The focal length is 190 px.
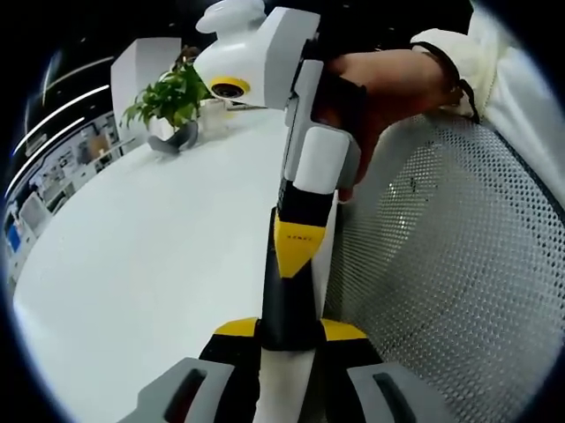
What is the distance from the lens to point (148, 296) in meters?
0.133

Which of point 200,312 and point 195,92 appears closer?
point 200,312

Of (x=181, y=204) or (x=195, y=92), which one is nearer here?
(x=181, y=204)

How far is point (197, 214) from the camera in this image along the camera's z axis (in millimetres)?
228

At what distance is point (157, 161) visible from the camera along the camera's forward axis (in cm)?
43.0

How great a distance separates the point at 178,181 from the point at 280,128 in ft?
1.383

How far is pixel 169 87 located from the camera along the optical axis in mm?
362

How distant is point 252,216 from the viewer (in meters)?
0.223

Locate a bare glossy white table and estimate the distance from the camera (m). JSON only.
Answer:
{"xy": [159, 264], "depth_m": 0.163}

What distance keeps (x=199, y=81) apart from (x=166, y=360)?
2.236 ft

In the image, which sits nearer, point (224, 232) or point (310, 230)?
point (310, 230)

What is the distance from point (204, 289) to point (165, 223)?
133 mm

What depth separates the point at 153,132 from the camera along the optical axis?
0.498 metres

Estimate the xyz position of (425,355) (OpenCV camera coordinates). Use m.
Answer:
(0.075, 0.073, 0.065)

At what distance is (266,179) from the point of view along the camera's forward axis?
294mm

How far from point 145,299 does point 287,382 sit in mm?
150

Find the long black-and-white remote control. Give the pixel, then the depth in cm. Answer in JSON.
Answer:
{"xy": [284, 291], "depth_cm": 11.7}

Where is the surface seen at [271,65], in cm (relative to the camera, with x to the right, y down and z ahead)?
(-1.1, -8.9, 7.5)

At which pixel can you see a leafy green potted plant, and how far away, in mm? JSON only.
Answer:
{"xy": [168, 97], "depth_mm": 388}

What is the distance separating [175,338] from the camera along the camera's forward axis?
0.354ft
